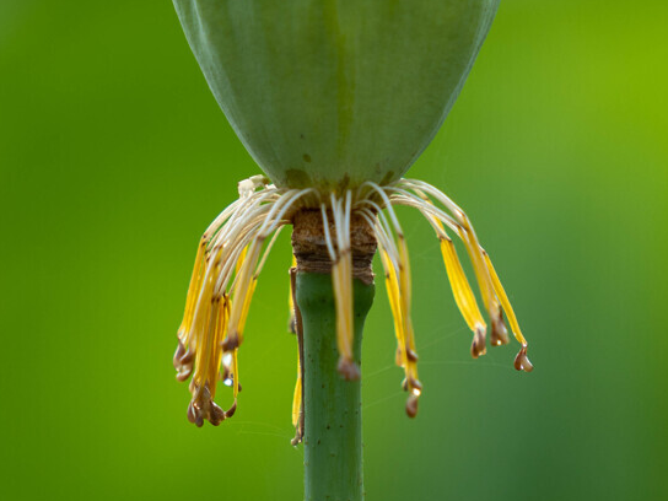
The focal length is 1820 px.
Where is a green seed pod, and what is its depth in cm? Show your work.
Pixel: (334, 41)
Edge pixels: (183, 31), (480, 43)
Size in the image = √((480 − 183)² + (43 − 31)²) = 297 px
Actual size ≈ 3.8 cm
Depth = focal length × actual size ÷ size in the image = 1820 × 3.8 ÷ 297 = 23.3 cm
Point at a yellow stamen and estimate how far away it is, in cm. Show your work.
Pixel: (394, 307)
Edge pixels: (382, 249), (404, 366)
Size in the image = √((404 − 382)² + (366 − 249)²) = 119 px
Actual size ≈ 1.6 cm
Depth = focal length × actual size ÷ size in the image = 1820 × 1.6 ÷ 119 = 24.5 cm
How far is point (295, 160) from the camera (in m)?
0.24
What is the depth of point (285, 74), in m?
0.23
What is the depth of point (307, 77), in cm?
23.1
